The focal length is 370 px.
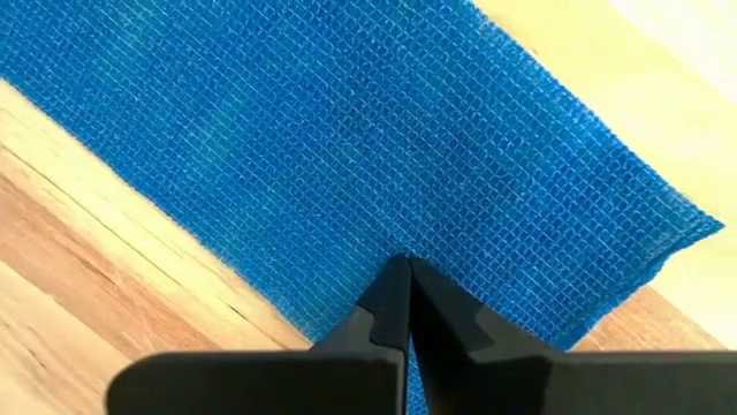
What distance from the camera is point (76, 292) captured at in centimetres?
11.6

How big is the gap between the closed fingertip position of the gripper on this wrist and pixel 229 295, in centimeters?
5.4

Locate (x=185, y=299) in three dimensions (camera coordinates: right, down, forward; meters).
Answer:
(-0.057, 0.027, 0.111)

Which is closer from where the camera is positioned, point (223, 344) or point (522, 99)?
point (522, 99)

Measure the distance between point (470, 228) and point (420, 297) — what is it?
24mm

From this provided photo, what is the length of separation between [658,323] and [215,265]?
0.399 ft

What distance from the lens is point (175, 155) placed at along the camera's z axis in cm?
10.2

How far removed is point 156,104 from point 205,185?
0.03m

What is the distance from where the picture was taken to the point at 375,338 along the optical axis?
62 mm

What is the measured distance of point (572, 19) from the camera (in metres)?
0.08

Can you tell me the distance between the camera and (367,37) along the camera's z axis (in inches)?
3.56

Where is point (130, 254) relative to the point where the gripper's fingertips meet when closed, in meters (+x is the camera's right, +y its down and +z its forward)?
(-0.083, -0.005, 0.001)

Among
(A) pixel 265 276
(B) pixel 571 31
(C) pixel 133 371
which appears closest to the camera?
(C) pixel 133 371

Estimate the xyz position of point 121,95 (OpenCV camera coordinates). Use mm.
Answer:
(-69, -31, 101)

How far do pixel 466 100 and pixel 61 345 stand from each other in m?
0.15

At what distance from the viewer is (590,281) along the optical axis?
94mm

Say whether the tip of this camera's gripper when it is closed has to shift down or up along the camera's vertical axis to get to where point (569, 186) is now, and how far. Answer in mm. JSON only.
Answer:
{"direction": "up", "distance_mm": 24}

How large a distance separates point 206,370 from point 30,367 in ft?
0.46

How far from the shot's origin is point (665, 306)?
95mm

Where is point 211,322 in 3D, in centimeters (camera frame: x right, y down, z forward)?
(-4.9, 3.4, 11.2)

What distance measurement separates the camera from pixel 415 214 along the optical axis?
0.10 metres

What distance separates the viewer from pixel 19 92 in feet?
0.34

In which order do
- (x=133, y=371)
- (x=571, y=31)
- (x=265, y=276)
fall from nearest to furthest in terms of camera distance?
1. (x=133, y=371)
2. (x=571, y=31)
3. (x=265, y=276)

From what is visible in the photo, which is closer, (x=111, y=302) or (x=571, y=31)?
(x=571, y=31)

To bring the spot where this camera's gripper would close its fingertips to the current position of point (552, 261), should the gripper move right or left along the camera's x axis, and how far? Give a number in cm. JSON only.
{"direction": "right", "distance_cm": 3.5}

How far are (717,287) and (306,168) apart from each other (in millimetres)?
109

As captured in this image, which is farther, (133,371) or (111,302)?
(111,302)
